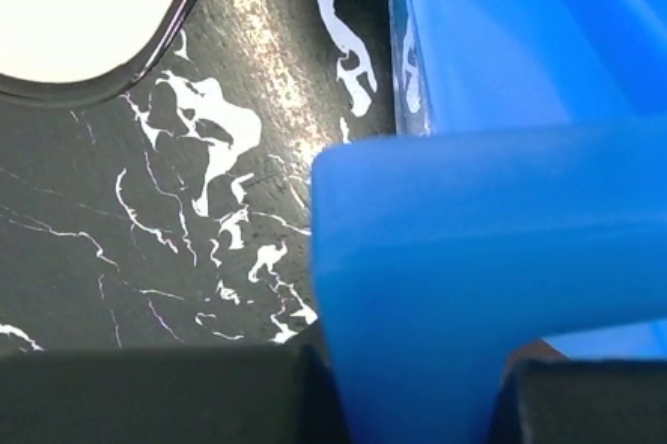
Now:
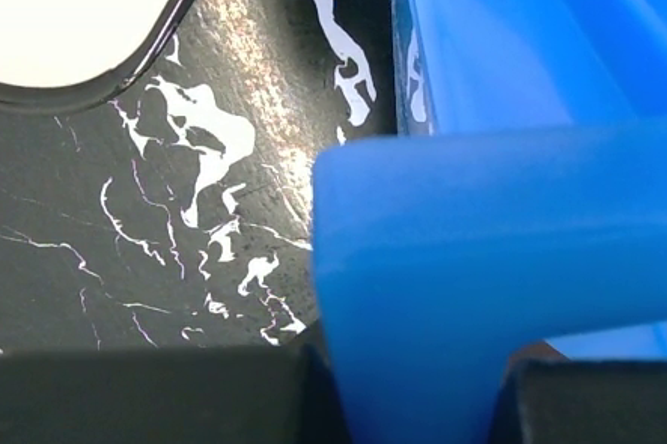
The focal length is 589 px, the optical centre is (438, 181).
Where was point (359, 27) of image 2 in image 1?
[359, 21]
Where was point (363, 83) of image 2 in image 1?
[364, 75]
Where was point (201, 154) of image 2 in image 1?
[209, 145]
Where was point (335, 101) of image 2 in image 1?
[337, 93]
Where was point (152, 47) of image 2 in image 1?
[161, 42]
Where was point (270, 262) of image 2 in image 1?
[278, 250]
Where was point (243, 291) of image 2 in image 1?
[253, 277]
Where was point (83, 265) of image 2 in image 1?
[100, 253]
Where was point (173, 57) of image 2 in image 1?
[182, 52]
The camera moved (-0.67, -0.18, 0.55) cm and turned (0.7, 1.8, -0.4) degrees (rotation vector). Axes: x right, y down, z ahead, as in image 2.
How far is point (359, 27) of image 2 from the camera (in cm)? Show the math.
Same point in image 1: (359, 21)
Lens distortion: small
Corrected for the turn = (359, 21) rotated by (-0.7, -1.8, 0.4) degrees = (341, 27)
Disparity in x = 341 − 359 = -18 px
Pixels from centre = 341 − 438 = -97 px
Depth = (focal length × move right − pixels from centre × move ahead) ÷ disparity = (589 × (-0.67) − (-97) × 0.55) ÷ (-18) = (-394.63 − (-53.35)) ÷ (-18) = -341.28 ÷ (-18) = 19.0 cm
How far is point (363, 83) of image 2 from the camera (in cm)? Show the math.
Same point in image 1: (364, 75)
Lens distortion: small
Corrected for the turn = (364, 75) rotated by (-0.7, -1.8, 0.4) degrees = (346, 81)
Disparity in x = 346 − 363 = -17 px
Pixels from centre = 346 − 438 = -92 px
Depth = (focal length × move right − pixels from centre × move ahead) ÷ disparity = (589 × (-0.67) − (-92) × 0.55) ÷ (-17) = (-394.63 − (-50.6)) ÷ (-17) = -344.03 ÷ (-17) = 20.2 cm
